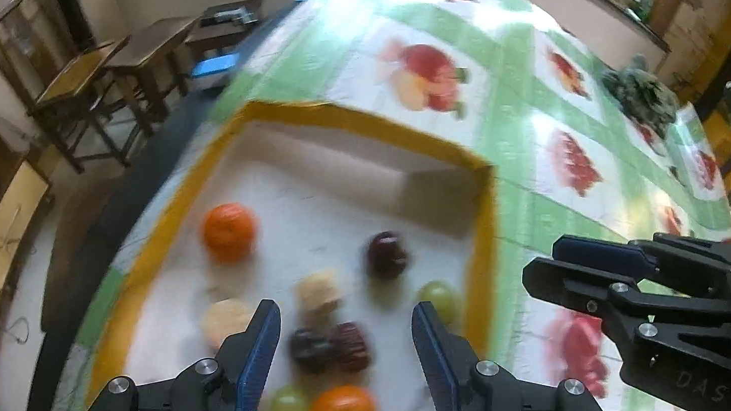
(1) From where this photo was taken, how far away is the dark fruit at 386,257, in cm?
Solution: 18.0 cm
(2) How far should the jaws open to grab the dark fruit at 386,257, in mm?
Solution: 25 mm
